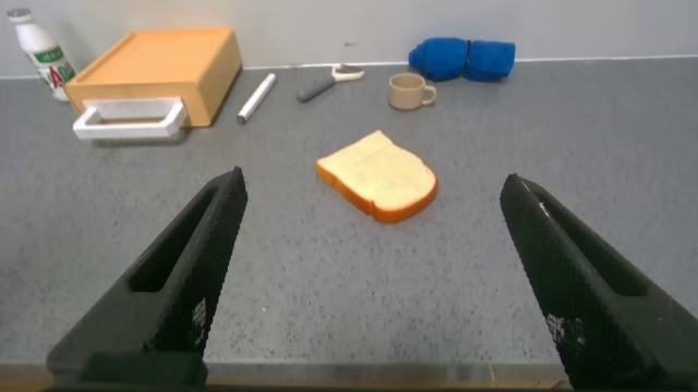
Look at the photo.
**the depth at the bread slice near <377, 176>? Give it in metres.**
roughly 0.420m

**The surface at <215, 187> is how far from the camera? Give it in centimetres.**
roughly 10.7cm

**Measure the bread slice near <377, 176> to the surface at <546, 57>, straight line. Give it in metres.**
roughly 0.488m

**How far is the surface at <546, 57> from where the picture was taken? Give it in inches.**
roughly 26.2in

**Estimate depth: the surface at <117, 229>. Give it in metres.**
roughly 0.408m

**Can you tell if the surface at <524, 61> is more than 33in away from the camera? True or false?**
false

